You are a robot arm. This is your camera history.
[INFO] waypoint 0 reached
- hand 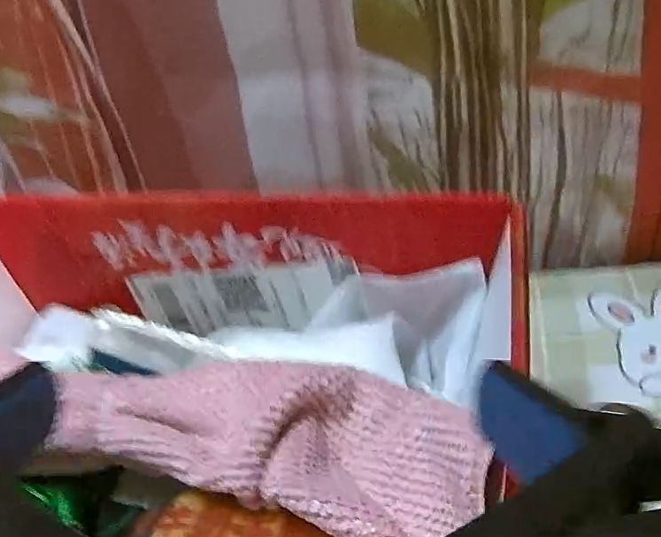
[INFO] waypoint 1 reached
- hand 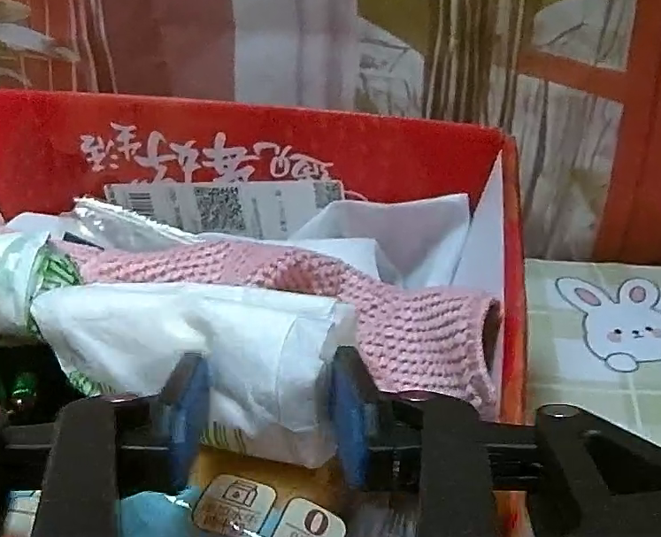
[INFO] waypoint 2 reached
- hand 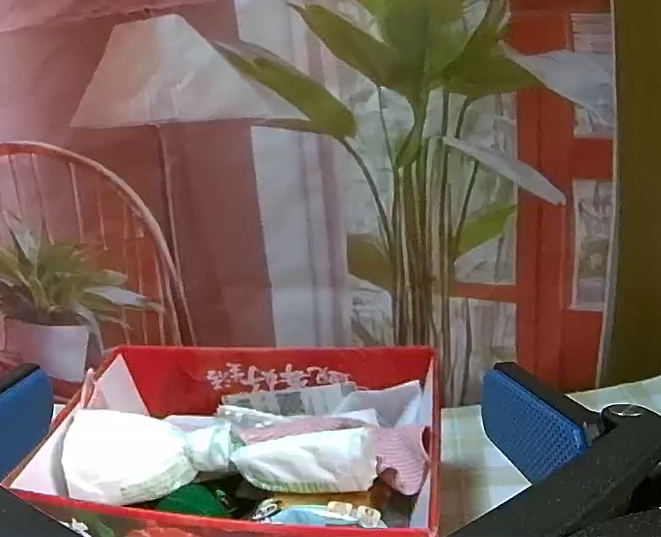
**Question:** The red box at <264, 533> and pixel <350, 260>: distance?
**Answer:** 15.6 inches

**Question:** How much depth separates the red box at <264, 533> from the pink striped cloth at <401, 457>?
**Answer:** 2.9 inches

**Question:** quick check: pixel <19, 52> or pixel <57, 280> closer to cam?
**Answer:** pixel <19, 52>

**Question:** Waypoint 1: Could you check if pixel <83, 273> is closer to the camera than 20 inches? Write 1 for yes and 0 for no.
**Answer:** 1

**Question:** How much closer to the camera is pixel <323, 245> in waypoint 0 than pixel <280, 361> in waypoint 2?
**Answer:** 11.5 inches

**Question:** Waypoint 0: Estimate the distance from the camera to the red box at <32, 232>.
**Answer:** 13.4 inches

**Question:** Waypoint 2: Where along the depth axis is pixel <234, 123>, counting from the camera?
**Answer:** 27.3 inches

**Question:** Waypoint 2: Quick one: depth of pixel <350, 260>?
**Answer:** 28.9 inches

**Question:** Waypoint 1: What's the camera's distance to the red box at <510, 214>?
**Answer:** 9.0 inches

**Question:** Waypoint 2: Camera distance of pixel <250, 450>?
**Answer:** 18.3 inches

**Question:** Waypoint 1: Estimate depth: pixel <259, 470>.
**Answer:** 6.0 inches

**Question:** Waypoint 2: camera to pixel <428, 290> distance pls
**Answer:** 28.6 inches

